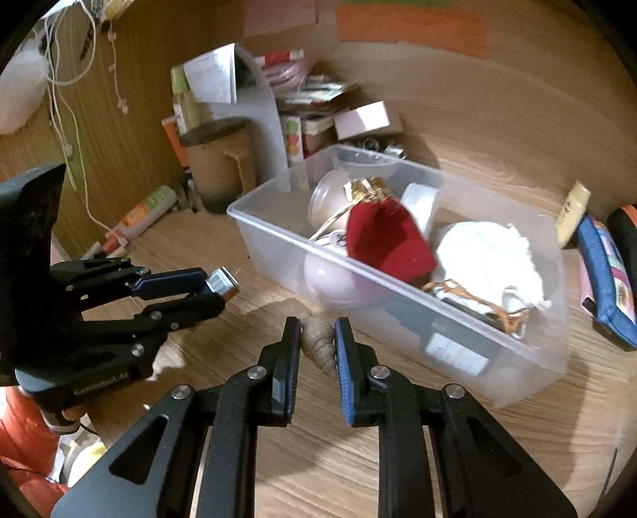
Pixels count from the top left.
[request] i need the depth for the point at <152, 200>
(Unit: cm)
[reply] About 32.0 cm
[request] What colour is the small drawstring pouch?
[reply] dark red
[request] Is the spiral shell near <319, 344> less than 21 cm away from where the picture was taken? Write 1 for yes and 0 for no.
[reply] 1
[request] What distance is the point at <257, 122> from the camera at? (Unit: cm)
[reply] About 27.3 cm
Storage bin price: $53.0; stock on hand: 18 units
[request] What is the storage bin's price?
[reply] $53.0
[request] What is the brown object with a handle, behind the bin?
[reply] a mug
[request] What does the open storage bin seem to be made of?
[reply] translucent plastic
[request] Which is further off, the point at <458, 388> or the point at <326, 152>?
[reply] The point at <326, 152>
